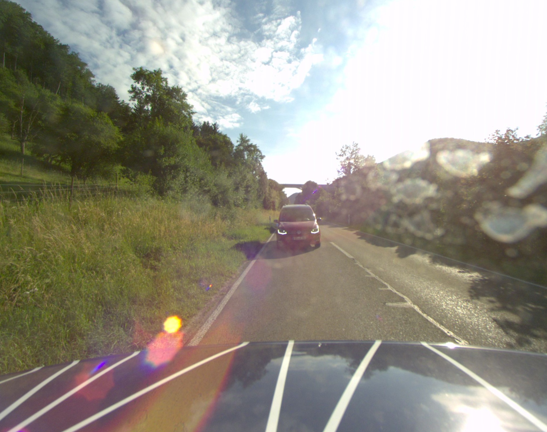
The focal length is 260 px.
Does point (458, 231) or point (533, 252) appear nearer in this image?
point (533, 252)

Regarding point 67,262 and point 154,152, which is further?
point 154,152

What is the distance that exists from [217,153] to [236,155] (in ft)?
20.4

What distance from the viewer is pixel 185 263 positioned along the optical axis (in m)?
7.55

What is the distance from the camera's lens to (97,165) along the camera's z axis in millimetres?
31643

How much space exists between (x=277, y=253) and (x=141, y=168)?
8727 millimetres

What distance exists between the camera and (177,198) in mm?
14334

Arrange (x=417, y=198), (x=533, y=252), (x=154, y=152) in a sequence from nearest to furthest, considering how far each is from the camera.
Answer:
(x=533, y=252)
(x=154, y=152)
(x=417, y=198)

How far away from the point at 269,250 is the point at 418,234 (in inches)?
461

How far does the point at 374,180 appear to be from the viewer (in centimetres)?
3581

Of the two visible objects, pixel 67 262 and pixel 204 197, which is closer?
pixel 67 262

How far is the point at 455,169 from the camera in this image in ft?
42.1

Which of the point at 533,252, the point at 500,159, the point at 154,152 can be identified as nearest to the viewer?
the point at 500,159

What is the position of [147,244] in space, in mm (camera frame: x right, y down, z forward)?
(-3431, 769, 7350)

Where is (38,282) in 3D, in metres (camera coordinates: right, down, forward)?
(-3.59, 1.02, 4.26)

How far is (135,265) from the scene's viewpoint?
6.01 metres

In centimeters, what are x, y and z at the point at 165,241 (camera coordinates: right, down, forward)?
(-324, 76, 806)

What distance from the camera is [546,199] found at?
22.4ft

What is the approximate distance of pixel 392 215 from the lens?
2133 centimetres

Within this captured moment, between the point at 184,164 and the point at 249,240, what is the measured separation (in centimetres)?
558

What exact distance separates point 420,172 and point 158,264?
17060 mm

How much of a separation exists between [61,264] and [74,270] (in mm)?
300

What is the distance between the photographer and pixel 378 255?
347 inches
